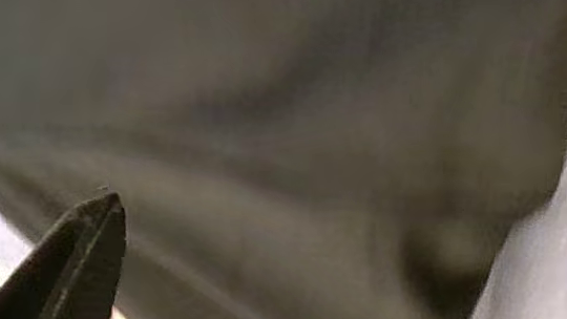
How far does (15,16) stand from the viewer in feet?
0.484

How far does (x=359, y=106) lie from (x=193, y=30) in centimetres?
3.4

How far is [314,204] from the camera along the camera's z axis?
0.135 metres

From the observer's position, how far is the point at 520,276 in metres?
0.148

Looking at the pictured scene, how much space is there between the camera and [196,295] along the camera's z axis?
0.170 m

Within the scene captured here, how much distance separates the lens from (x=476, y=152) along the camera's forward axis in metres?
0.126

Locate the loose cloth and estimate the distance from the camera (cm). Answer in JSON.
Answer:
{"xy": [161, 11], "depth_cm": 13.1}

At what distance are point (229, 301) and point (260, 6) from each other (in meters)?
0.072

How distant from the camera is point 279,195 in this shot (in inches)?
5.46

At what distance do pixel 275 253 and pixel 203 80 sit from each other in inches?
1.56

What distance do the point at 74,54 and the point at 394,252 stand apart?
0.257ft

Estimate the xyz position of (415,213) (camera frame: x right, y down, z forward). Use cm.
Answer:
(2.6, 1.1, 13.1)

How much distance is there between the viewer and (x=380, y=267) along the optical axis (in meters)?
0.136

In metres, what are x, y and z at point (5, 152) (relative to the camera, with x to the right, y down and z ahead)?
(-0.069, -0.001, 0.172)

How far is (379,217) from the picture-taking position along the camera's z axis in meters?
0.132
